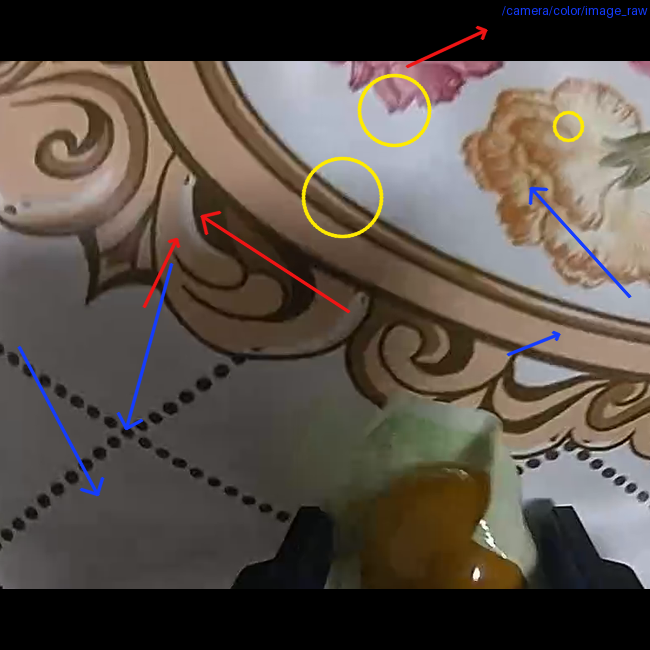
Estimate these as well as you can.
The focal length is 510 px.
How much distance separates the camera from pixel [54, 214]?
Roughly 4.6 in from the viewpoint.
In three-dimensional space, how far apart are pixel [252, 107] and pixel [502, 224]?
That's roughly 2.6 in.
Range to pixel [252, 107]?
4.4 in or so.
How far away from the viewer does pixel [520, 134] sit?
4.3 in.
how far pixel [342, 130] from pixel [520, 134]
About 1.6 in, straight-line.
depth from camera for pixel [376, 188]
I'd estimate 4.5 in.
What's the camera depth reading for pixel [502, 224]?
Roughly 4.4 in.
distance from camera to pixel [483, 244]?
About 4.4 in.
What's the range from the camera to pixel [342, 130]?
Close to 4.4 in.
